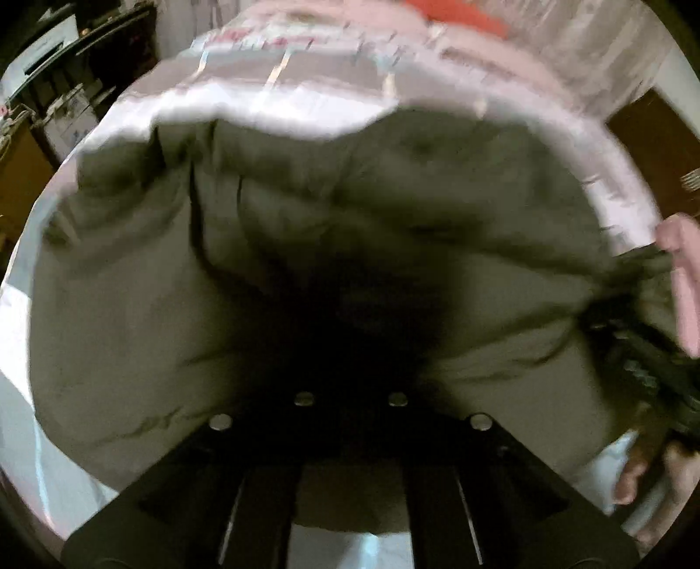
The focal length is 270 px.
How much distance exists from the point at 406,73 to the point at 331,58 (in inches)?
6.19

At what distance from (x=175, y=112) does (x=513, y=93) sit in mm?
866

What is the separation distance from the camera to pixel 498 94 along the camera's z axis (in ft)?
1.660

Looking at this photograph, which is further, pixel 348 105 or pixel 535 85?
pixel 535 85

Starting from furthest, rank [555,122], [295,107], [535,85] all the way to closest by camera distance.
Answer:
[535,85]
[555,122]
[295,107]

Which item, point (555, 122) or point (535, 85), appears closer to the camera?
point (555, 122)

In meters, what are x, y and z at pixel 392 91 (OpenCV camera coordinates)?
(0.072, -0.322, 0.378)

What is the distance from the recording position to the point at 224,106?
0.999 ft

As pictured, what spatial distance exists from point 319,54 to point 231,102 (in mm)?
268

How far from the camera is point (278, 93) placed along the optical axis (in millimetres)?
330

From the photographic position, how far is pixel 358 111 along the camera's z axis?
0.330 metres

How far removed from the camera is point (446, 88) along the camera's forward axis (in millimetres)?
436

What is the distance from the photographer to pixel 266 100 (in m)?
0.320

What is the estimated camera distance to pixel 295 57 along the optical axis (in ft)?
1.326

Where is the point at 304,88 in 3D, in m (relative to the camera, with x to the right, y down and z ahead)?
(-0.073, -0.303, 0.345)

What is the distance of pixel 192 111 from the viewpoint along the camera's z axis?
296mm

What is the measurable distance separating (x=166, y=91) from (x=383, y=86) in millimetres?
409
